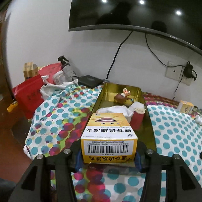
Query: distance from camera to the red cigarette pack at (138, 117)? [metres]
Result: Approximately 0.238 m.
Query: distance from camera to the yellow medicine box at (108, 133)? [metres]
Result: Approximately 0.086 m.
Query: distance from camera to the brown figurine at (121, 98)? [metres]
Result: Approximately 0.347 m.
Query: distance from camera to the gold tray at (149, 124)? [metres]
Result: Approximately 0.219 m.
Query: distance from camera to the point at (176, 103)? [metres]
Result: Approximately 0.396 m.
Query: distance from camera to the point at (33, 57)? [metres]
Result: Approximately 0.656 m.
